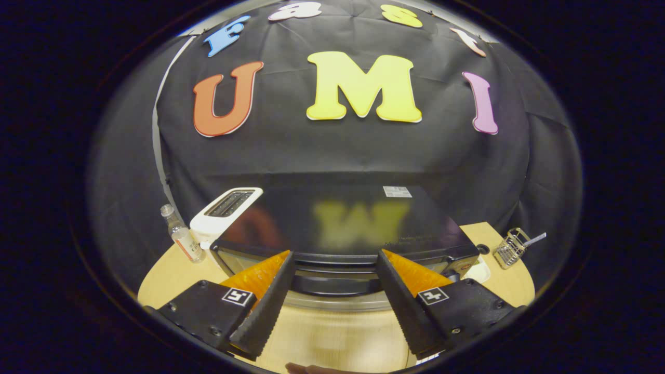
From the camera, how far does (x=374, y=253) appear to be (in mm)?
153

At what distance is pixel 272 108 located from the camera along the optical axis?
424 mm

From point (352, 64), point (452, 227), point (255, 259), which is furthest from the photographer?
point (352, 64)

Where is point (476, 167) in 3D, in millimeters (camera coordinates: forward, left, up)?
(473, -543, 97)

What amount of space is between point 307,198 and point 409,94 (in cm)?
46.8

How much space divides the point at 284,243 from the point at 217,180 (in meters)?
0.504

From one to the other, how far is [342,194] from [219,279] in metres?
0.379

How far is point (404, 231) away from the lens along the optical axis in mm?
183

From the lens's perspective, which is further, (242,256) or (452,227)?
(452,227)

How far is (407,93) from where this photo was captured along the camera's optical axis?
0.403 meters

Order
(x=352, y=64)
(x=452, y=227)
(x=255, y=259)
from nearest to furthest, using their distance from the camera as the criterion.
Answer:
1. (x=255, y=259)
2. (x=452, y=227)
3. (x=352, y=64)

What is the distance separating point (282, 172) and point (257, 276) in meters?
0.434

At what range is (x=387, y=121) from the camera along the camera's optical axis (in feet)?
1.449

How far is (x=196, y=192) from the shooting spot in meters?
0.513

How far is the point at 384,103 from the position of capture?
0.421 meters

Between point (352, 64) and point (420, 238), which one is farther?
point (352, 64)

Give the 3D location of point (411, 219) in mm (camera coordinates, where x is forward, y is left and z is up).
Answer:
(207, -100, -47)

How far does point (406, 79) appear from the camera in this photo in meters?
0.384

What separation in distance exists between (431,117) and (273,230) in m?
0.550

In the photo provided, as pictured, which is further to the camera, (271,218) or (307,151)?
(307,151)

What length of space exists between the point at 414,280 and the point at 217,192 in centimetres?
65.0

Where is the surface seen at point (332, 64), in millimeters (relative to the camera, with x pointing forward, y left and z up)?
(375, 15, 445)

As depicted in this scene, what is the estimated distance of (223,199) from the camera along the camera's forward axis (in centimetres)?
34.0
